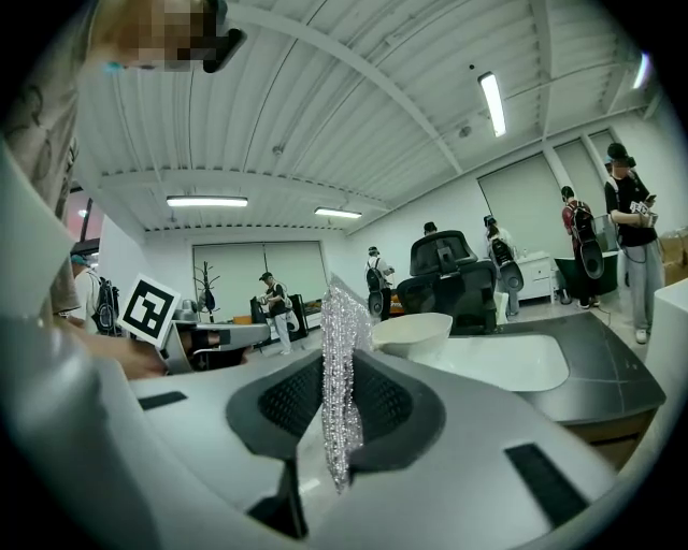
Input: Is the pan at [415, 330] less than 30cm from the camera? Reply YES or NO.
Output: NO
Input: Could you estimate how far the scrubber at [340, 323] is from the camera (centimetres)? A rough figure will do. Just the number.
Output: 10
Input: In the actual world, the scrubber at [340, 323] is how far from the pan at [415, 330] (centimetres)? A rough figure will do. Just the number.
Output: 67
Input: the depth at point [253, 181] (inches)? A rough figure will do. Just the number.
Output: 80
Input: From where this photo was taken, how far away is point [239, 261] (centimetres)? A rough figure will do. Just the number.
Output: 366
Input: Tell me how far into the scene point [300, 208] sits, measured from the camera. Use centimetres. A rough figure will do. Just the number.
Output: 348
